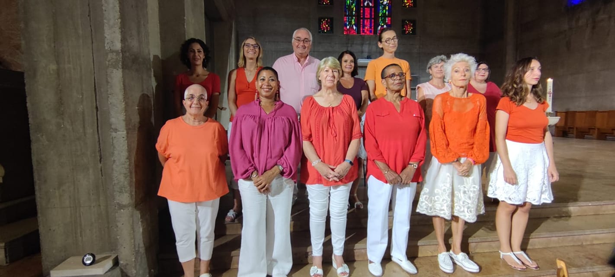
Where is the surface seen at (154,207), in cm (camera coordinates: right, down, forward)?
(-142, 64, 271)

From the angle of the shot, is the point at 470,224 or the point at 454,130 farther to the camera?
the point at 470,224

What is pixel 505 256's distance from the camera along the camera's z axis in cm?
276

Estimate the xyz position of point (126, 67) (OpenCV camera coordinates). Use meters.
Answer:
(-1.44, -0.56, 2.33)

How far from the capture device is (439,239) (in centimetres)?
271

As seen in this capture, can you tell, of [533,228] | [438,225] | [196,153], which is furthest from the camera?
[533,228]

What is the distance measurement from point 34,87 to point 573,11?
1717 cm

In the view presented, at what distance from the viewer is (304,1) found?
14445 mm

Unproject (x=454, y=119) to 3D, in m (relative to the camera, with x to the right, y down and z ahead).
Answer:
(1.24, -0.16, 2.48)

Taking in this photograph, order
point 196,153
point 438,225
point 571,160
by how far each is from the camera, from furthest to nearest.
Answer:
point 571,160
point 438,225
point 196,153

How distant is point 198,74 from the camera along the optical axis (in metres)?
3.03

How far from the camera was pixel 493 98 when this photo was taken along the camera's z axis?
3408 millimetres

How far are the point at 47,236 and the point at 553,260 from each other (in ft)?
14.9

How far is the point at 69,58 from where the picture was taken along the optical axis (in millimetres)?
2350

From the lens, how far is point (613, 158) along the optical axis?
6.48 metres

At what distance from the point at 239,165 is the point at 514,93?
242 centimetres

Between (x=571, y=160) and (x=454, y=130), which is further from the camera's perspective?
(x=571, y=160)

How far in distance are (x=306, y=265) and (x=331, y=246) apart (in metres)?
0.29

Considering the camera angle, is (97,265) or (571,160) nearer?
(97,265)

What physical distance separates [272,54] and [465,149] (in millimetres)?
12924

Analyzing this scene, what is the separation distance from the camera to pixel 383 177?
7.95ft

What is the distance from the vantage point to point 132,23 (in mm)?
2389

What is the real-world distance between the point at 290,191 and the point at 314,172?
0.82ft
